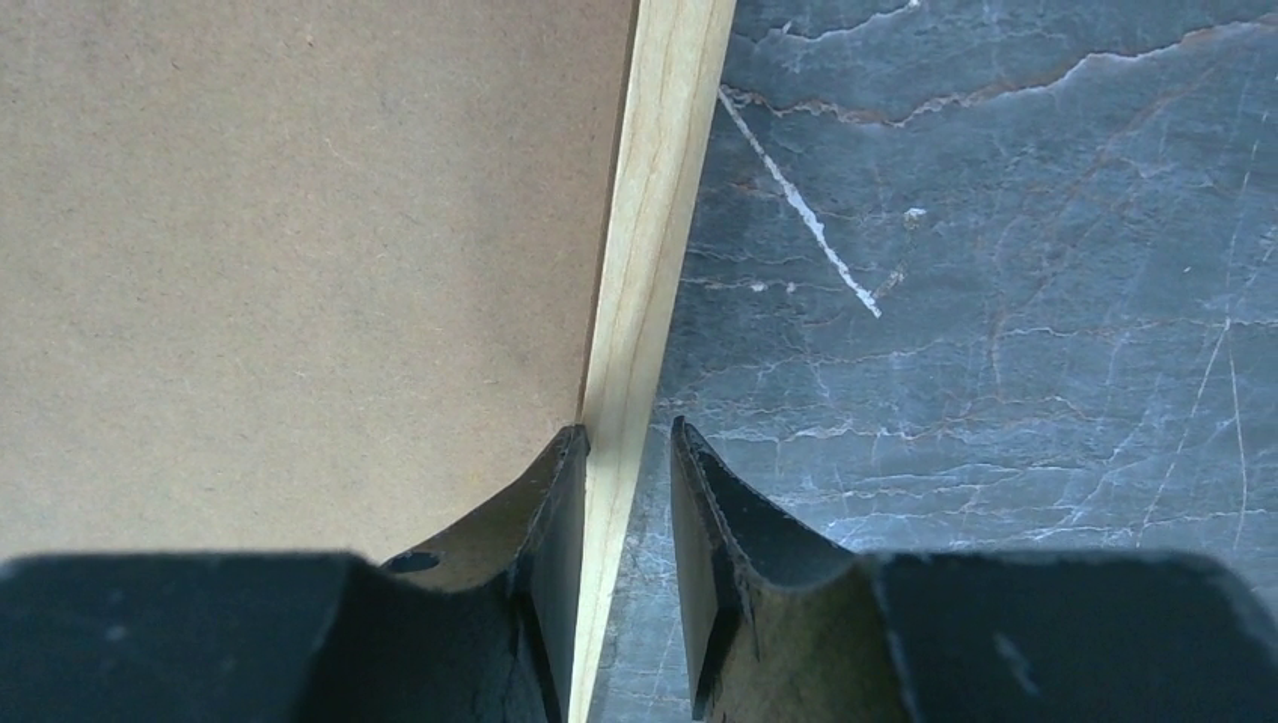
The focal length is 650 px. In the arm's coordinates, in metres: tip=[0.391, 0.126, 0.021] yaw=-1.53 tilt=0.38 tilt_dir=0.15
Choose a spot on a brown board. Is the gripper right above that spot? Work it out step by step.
Brown board: pixel (303, 173)
Spot straight below the gripper: (629, 429)
Error right in the picture ~ -0.066 m
Error up in the picture ~ 0.058 m
Picture right, in the arm's axes = (cos(yaw), sin(yaw)) = (cos(-1.53), sin(-1.53)) = (0.041, -0.999)
Picture up, in the arm's axes = (-sin(yaw), cos(yaw)) = (0.999, 0.041)
Move = error right * picture right + error up * picture up = -0.066 * (0.041, -0.999) + 0.058 * (0.999, 0.041) = (0.055, 0.068) m
Goal = tip + move = (0.391, 0.126) + (0.055, 0.068) = (0.446, 0.194) m
Length of the move = sqrt(0.055**2 + 0.068**2) = 0.087 m
Lined up (within 0.02 m)? 0.087 >= 0.02, so no
